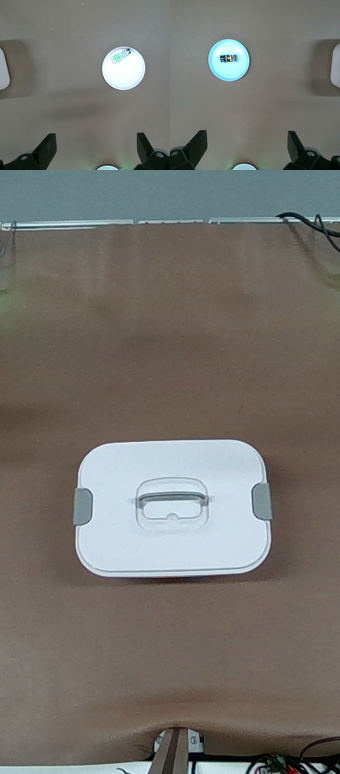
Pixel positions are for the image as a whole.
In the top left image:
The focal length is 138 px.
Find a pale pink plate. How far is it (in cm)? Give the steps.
Position in the image: (124, 76)
Edge pixels: (108, 83), (139, 52)
Apparent size = √((139 − 108)² + (83 − 52)²) = 44 px
Physical size ≈ 18.7 cm
Distance from the camera = focal length × physical size / apparent size = 138 × 18.7 / 44 = 58.6 cm
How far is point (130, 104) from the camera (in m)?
0.630
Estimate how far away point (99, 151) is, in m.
0.671
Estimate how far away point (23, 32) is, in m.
0.589
